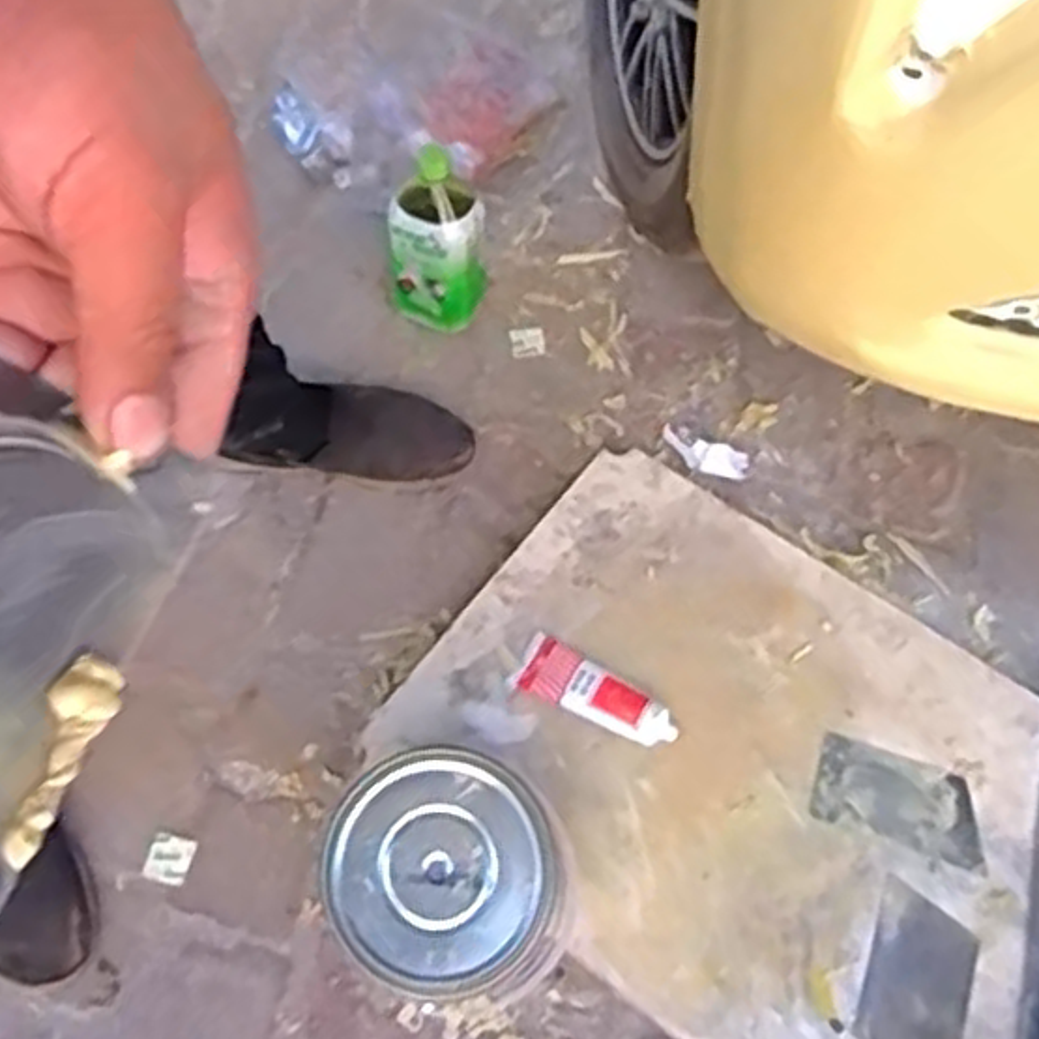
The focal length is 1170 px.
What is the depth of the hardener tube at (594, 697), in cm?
96.6
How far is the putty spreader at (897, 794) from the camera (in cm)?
92.9
